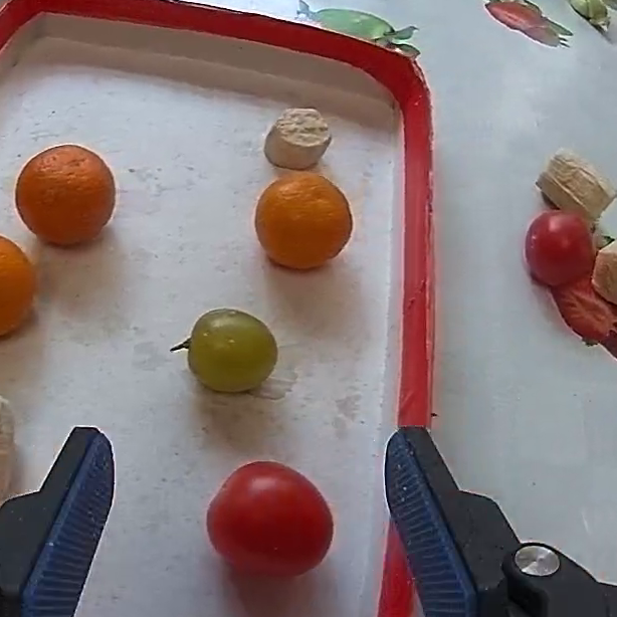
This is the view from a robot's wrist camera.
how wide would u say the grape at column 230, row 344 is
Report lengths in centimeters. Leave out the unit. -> 2.7
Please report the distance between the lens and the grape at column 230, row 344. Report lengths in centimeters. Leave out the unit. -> 18.3
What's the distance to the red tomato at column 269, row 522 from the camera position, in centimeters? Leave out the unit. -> 14.8
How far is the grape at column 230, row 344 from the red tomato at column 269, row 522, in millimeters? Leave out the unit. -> 56
